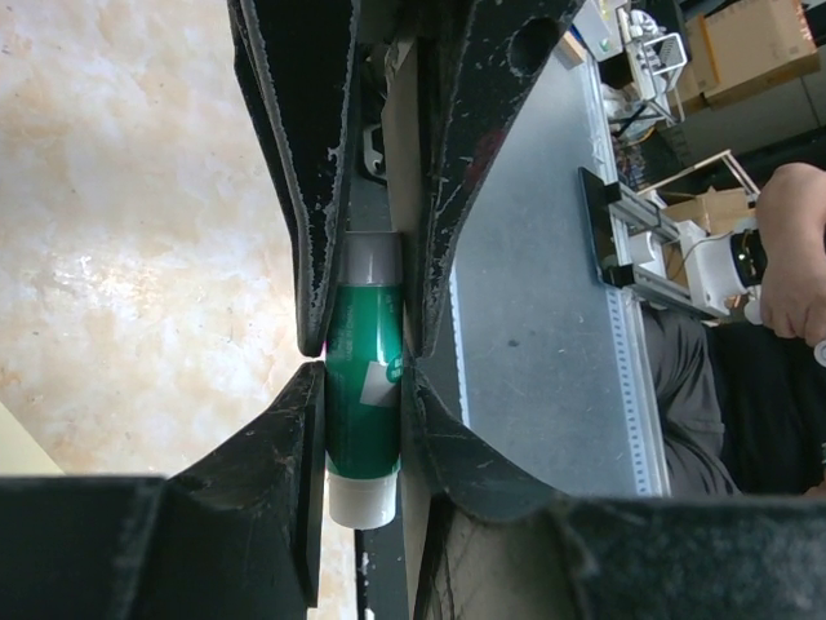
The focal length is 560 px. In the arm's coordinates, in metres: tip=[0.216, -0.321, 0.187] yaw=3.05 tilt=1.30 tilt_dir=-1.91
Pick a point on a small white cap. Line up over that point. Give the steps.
Small white cap: at (362, 497)
Where the gripper would land: (125, 435)
Offset right in the picture ≈ -0.002 m
Offset up in the picture ≈ -0.029 m
Picture right, in the arm's axes = (cos(yaw), sin(yaw)) = (cos(3.05), sin(3.05)) = (-0.996, 0.091)
Picture up, in the arm's axes = (-sin(yaw), cos(yaw)) = (-0.091, -0.996)
Move = offset right · picture right + offset up · picture up = -0.002 · (-0.996, 0.091) + (-0.029) · (-0.091, -0.996) = (0.005, 0.029) m
New position = tip + move = (0.216, -0.321) + (0.005, 0.029) = (0.221, -0.292) m
Length of the move = √(0.005² + 0.029²) = 0.029 m
Lined up before moving (within 0.02 m)? 0.029 ≥ 0.02, so no
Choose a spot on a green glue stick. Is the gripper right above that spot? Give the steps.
Green glue stick: at (365, 323)
Where the gripper would land: (125, 435)
Offset right in the picture ≈ -0.016 m, ignoring height (the point only appears right of the landing spot because of the viewpoint)
Offset up in the picture ≈ 0.009 m
Picture right, in the arm's axes = (cos(yaw), sin(yaw)) = (cos(3.05), sin(3.05)) = (-0.996, 0.091)
Picture up, in the arm's axes = (-sin(yaw), cos(yaw)) = (-0.091, -0.996)
Move = offset right · picture right + offset up · picture up = -0.016 · (-0.996, 0.091) + 0.009 · (-0.091, -0.996) = (0.015, -0.010) m
New position = tip + move = (0.216, -0.321) + (0.015, -0.010) = (0.231, -0.331) m
Length of the move = √(0.015² + (-0.010)²) = 0.018 m
Lined up (within 0.02 m)? 0.018 < 0.02, so yes
